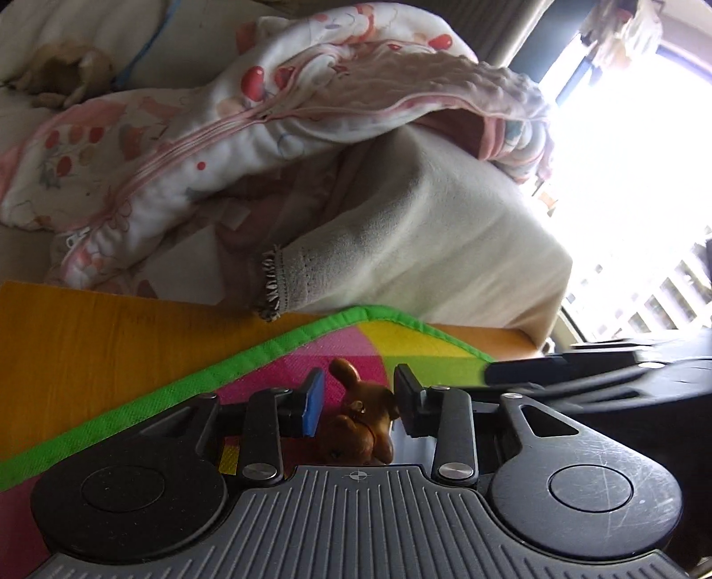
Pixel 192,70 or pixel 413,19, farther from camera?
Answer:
Pixel 192,70
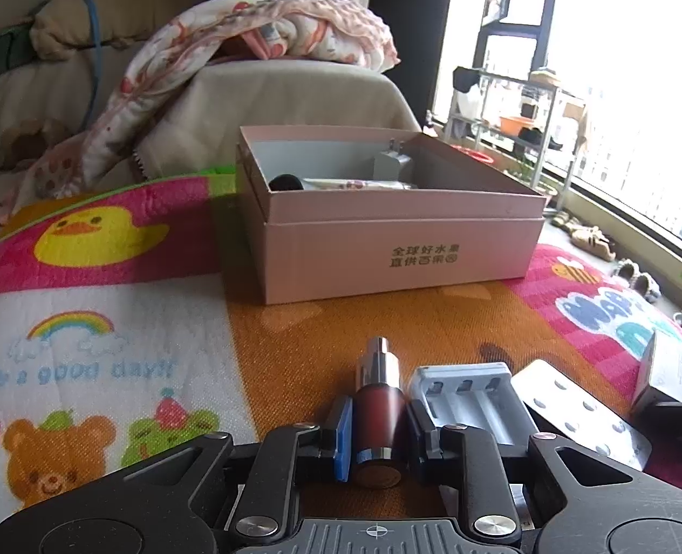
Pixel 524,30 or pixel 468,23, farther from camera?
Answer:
Pixel 468,23
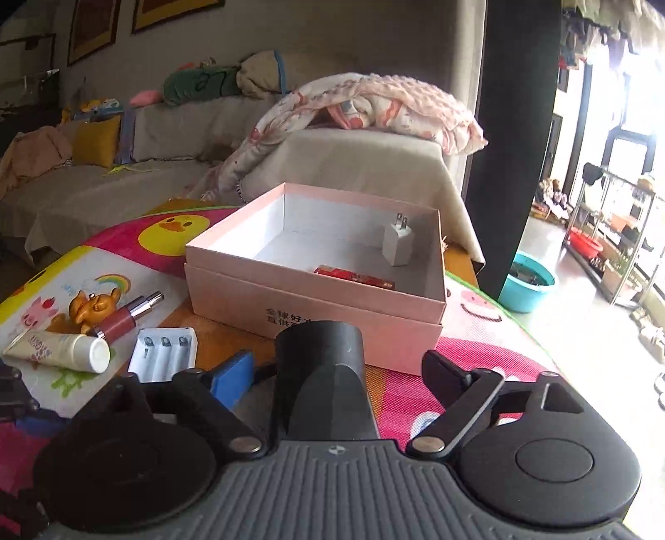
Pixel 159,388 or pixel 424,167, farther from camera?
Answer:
Pixel 424,167
